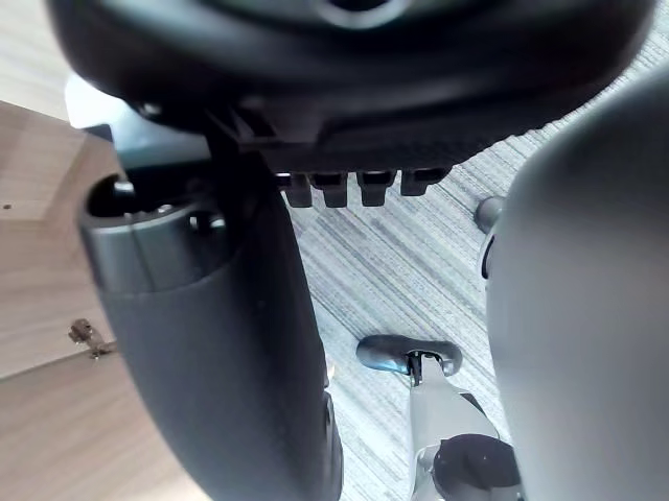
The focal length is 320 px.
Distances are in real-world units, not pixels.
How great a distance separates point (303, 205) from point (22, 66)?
0.786 feet

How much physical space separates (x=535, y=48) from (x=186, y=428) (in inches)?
3.26

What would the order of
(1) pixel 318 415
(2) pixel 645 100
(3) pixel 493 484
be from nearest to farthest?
(1) pixel 318 415 < (2) pixel 645 100 < (3) pixel 493 484

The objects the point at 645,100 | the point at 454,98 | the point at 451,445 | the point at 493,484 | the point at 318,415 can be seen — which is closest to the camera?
the point at 454,98

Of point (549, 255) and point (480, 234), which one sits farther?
point (480, 234)

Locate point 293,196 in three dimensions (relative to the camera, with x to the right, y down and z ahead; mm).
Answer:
(-17, -21, 113)

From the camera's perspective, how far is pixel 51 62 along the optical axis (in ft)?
0.725

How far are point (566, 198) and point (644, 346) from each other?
54 millimetres

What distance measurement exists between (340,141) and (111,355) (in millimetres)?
712

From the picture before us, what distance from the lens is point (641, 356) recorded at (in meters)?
0.083

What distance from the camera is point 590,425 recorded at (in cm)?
7.0

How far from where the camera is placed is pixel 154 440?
55.9cm

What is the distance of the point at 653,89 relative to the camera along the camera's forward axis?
0.338 feet

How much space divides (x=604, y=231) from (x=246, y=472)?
120 mm

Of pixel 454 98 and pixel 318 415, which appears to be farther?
pixel 318 415

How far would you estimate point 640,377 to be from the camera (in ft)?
0.274

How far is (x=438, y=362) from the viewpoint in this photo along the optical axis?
1.840ft

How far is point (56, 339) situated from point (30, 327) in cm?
4.2

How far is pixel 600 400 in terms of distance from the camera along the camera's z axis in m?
0.068

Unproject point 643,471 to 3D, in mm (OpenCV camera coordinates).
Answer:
(82, 59, 83)

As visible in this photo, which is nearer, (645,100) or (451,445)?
(645,100)

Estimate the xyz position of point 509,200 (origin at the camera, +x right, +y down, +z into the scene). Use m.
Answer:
(0.078, -0.025, 0.147)

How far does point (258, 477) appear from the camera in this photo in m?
0.070
